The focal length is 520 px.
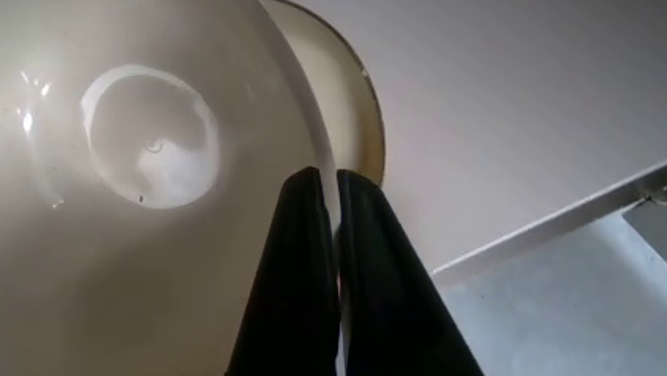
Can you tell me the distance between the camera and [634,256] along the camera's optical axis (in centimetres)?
55.0

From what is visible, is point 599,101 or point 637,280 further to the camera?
point 637,280

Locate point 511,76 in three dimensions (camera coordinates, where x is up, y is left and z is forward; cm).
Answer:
(5.3, -8.4, 25.6)

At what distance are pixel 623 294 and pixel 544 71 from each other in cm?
38.7

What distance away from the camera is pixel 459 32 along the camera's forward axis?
261 millimetres

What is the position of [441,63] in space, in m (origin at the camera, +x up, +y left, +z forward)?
(0.061, -0.052, 0.261)

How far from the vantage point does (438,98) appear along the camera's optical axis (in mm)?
260

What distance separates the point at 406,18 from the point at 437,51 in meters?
0.02

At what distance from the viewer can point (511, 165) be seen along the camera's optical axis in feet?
0.83

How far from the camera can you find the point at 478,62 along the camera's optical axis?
10.20 inches

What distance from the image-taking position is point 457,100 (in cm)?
25.8

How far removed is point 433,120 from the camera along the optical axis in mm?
259

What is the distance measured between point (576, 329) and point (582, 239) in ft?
0.31

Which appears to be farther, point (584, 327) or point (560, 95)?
point (584, 327)

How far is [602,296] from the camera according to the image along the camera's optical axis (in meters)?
0.55

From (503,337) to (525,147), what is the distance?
0.38 m

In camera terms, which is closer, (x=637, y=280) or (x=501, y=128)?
(x=501, y=128)
